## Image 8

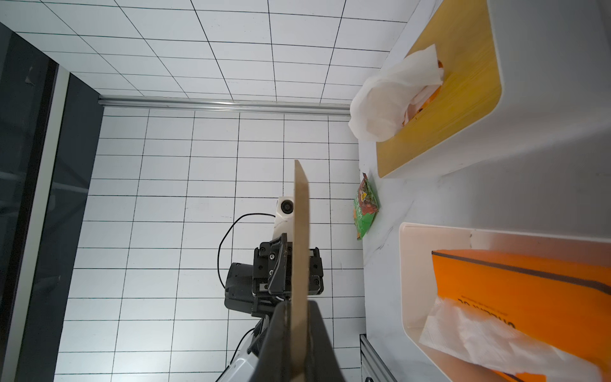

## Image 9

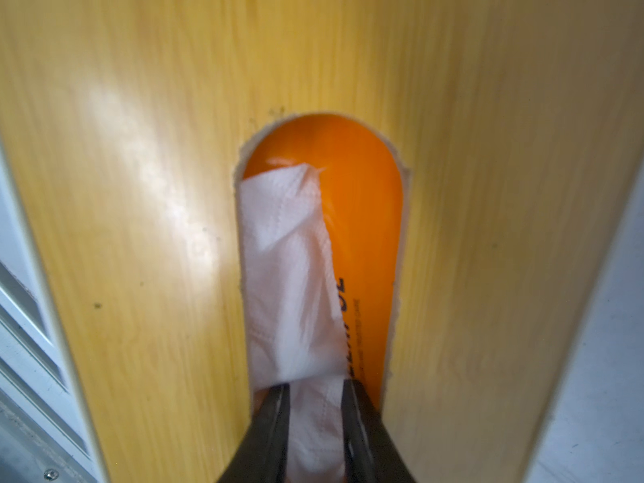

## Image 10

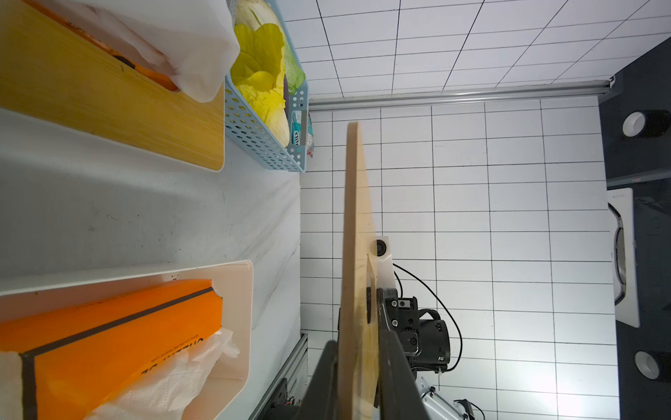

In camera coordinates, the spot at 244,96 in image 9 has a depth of 7.0 cm.
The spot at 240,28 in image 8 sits 53.6 cm from the camera.
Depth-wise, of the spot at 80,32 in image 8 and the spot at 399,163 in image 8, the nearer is the spot at 399,163 in image 8.
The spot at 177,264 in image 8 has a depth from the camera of 71.2 cm.
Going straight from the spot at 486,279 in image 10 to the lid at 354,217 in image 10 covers 82.2 cm.
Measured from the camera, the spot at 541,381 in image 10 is 70.1 cm away.
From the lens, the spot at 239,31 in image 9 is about 6.6 cm away.
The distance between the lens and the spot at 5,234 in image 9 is 15.0 cm.
